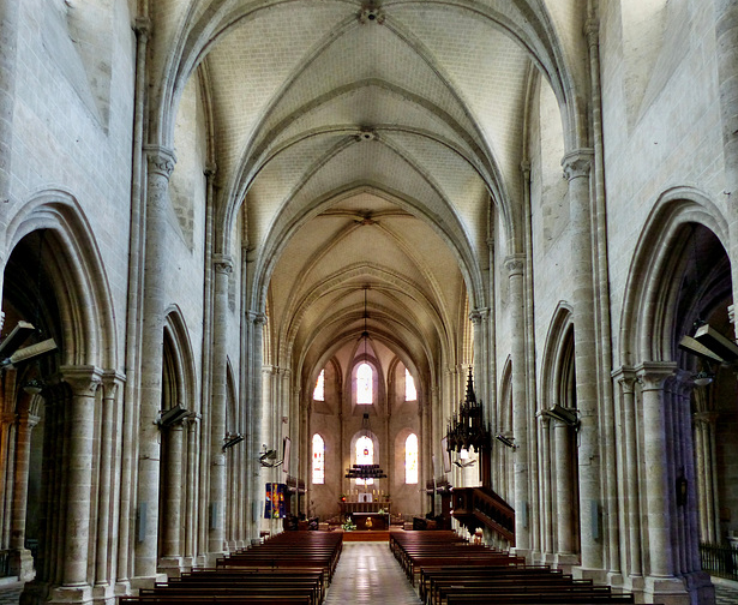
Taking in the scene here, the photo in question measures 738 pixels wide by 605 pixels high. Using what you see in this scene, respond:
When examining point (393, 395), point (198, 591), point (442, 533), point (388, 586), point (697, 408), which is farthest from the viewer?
point (393, 395)

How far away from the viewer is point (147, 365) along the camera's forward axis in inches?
692

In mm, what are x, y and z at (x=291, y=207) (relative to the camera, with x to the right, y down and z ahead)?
(-2869, -3509, 33657)

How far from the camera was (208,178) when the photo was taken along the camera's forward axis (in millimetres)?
25665

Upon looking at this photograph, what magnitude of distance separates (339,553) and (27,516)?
34.0 ft

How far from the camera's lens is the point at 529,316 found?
25754 millimetres

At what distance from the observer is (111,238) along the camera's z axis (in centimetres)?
1634

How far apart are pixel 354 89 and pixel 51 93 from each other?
1505 centimetres

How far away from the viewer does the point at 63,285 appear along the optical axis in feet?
50.6

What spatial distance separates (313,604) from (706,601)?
6778mm

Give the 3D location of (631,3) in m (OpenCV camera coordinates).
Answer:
(4.80, -5.46, 16.75)

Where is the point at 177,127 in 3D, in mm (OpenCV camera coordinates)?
(-4894, -4451, 23324)

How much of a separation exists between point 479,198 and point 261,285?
8.51 meters

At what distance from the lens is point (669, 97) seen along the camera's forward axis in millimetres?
14778

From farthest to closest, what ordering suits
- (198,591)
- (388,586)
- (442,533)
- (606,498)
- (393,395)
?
(393,395) → (442,533) → (388,586) → (606,498) → (198,591)

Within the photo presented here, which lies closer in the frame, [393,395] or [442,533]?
[442,533]

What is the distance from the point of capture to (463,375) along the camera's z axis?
4173cm

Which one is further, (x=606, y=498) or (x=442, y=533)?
(x=442, y=533)

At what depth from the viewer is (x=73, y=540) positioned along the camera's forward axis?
15080 mm

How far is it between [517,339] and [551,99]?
6921mm

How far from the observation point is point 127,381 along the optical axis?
16.9 metres

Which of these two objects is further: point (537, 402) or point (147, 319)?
point (537, 402)

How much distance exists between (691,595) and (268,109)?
1648 cm
